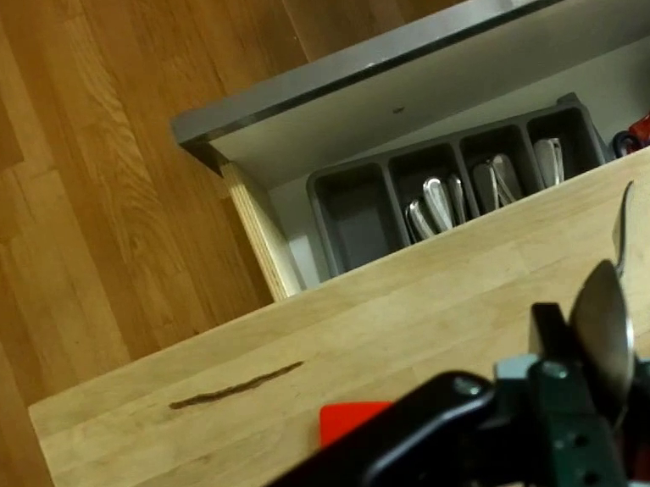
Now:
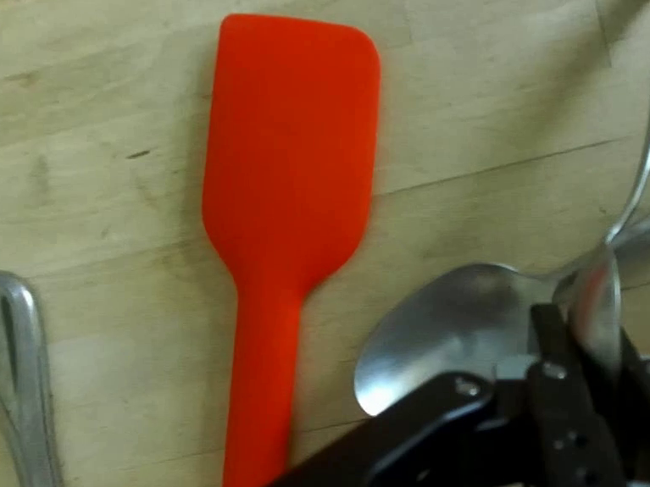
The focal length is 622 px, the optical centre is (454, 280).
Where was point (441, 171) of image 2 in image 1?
hidden
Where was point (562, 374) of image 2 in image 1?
on the gripper
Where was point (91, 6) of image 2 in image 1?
[237, 410]
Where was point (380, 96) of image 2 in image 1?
hidden
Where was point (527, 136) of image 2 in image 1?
hidden
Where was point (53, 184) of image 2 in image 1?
out of view
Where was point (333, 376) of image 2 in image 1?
out of view
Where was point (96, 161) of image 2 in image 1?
out of view
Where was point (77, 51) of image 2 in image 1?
[234, 437]
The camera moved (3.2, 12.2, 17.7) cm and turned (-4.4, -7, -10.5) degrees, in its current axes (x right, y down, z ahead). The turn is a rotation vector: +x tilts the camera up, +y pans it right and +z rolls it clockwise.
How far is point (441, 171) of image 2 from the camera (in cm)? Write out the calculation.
Same point in image 1: hidden, so can't triangulate
Depth by eye ~ 20.1 cm
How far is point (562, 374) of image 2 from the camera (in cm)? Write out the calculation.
Same point in image 1: it moves with the camera, so can't triangulate
Depth by eye ~ 12.6 cm
